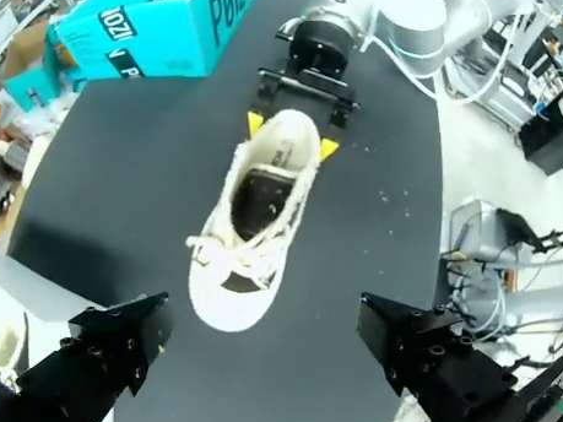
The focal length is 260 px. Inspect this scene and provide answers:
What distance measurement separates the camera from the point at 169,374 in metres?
0.248

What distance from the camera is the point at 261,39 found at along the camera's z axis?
413 mm

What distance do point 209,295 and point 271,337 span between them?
0.317 feet

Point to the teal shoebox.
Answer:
(171,23)

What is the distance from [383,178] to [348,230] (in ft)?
0.301

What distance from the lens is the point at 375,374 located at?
26.3 centimetres

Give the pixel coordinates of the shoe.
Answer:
(261, 214)

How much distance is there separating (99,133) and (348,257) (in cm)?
42.6

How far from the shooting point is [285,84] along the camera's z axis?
0.302 m

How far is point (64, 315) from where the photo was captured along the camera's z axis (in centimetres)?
16.9

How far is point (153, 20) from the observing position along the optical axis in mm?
254

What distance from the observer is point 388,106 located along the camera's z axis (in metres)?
0.379

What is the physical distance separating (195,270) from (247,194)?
0.299 feet

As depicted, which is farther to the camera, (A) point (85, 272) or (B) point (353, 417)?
(A) point (85, 272)

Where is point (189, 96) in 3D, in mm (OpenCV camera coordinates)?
(-144, -183, 365)

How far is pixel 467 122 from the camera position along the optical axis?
53.25 inches

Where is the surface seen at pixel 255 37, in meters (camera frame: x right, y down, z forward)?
(-0.044, -0.333, 0.415)

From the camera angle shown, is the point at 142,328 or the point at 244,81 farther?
the point at 244,81
